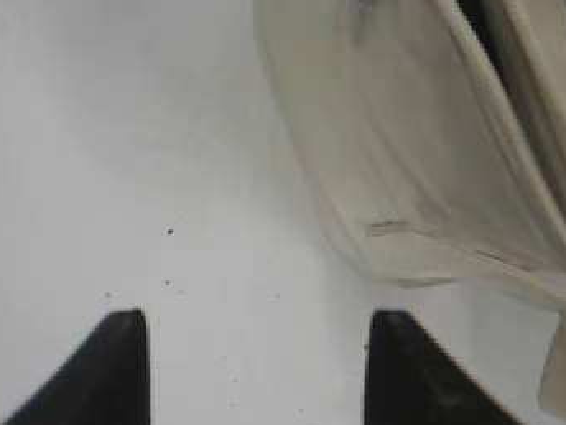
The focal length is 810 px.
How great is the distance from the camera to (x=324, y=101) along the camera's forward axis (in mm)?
273

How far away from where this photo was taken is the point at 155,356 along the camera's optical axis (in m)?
0.289

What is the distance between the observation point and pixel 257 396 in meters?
0.302

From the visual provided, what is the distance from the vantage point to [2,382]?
268 millimetres

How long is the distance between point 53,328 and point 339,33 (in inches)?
5.39

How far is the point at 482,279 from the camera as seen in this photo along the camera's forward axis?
0.836ft

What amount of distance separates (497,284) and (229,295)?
9.8 centimetres

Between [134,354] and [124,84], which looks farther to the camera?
[124,84]

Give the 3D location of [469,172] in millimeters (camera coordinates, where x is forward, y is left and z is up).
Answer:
(197, -45, 10)

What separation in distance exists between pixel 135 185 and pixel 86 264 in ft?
0.108

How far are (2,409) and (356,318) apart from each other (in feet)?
0.436

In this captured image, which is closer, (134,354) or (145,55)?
(134,354)

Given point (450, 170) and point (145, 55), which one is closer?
point (450, 170)

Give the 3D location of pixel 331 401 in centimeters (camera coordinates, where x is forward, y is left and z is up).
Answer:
(31.3, -1.8, -7.0)

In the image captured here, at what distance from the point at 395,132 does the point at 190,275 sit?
0.343ft

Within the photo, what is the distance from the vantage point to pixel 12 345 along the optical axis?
270 millimetres

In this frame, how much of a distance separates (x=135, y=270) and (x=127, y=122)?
0.053m

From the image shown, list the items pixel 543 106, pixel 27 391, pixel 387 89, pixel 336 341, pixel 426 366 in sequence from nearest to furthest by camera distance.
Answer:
1. pixel 426 366
2. pixel 543 106
3. pixel 387 89
4. pixel 27 391
5. pixel 336 341

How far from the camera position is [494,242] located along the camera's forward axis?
8.37 inches

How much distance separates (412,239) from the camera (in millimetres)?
257

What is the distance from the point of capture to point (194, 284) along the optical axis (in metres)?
0.296

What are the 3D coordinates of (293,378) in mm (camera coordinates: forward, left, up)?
(308, -4, -61)

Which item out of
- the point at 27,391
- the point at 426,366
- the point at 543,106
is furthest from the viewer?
the point at 27,391
